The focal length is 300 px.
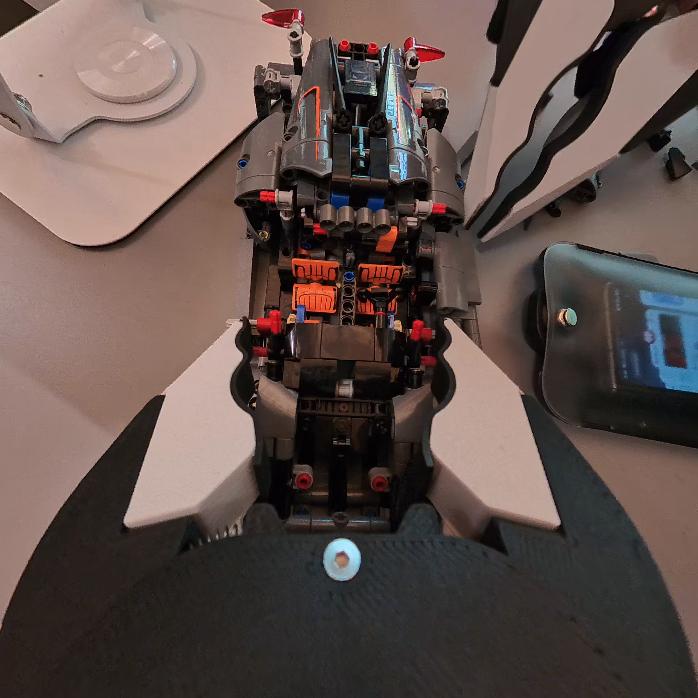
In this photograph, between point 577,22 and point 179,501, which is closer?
point 179,501

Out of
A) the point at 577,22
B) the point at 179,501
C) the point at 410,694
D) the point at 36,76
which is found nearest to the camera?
the point at 410,694

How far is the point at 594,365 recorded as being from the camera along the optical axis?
170mm

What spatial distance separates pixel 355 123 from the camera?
0.504 feet

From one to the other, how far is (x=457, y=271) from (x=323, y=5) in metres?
0.260

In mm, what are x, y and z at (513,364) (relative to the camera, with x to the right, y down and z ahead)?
(99, 9, 184)

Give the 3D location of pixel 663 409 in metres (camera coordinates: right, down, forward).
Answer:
(0.174, 0.034, 0.171)

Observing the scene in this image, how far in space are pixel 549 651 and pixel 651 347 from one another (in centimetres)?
20.4

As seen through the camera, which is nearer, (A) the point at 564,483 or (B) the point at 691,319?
(A) the point at 564,483

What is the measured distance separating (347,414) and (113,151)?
0.727 feet

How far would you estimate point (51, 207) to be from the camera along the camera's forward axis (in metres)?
0.177

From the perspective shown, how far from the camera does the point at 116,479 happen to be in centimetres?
6.5

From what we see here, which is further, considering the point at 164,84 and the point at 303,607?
the point at 164,84

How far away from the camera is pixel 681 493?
176mm

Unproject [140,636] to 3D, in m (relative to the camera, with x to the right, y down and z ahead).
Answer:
(-0.029, 0.039, 0.041)

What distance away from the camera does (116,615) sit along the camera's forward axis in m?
0.043

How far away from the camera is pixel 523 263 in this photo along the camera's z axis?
202 mm

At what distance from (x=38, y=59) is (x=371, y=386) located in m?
0.309

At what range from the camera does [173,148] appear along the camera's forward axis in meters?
0.194

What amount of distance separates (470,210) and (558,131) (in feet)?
0.217

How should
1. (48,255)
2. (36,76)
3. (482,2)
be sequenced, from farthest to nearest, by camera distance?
(482,2), (36,76), (48,255)

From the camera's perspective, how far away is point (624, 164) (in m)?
0.229

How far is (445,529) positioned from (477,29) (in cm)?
35.9
